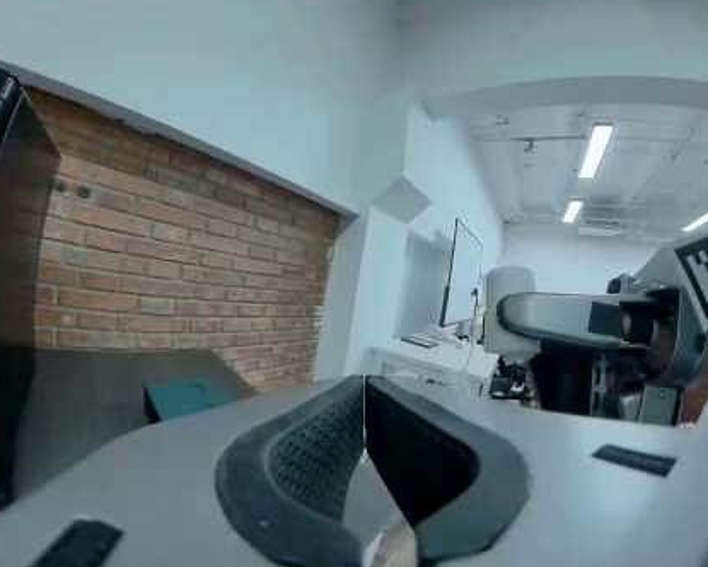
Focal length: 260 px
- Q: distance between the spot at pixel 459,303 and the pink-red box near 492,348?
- no pink-red box in view
- Where in the image can you see a blue box?
- 195,397
